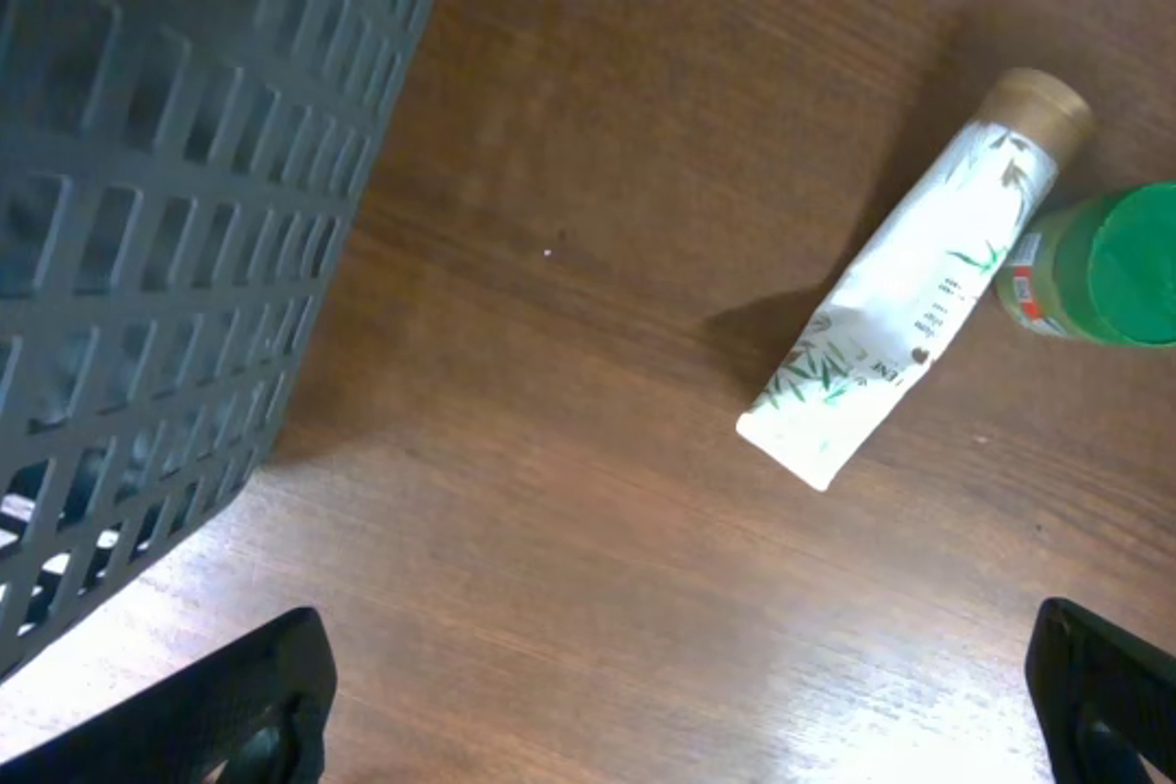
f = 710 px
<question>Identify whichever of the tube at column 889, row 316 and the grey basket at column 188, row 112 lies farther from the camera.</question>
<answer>the tube</answer>
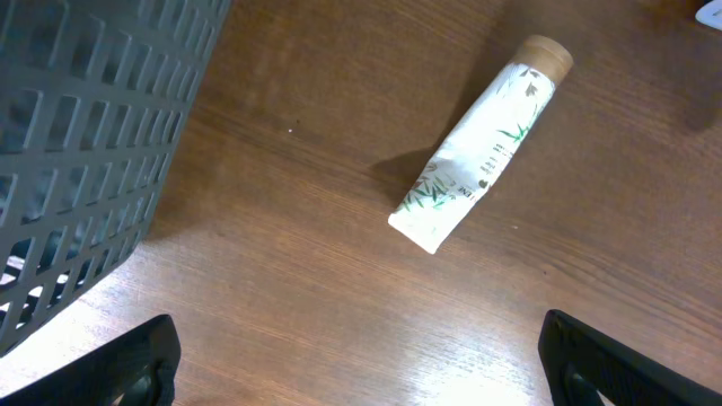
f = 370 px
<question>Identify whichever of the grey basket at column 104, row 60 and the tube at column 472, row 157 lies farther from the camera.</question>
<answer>the tube</answer>
